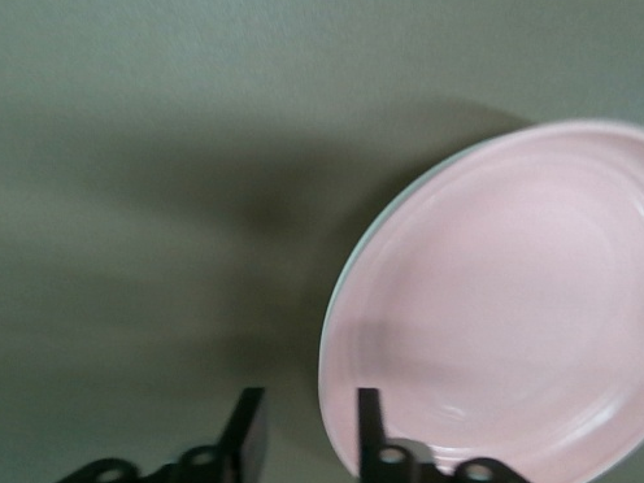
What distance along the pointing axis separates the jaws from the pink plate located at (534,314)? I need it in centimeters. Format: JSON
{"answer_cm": 8.3}
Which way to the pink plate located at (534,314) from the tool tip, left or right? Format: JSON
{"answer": "right"}
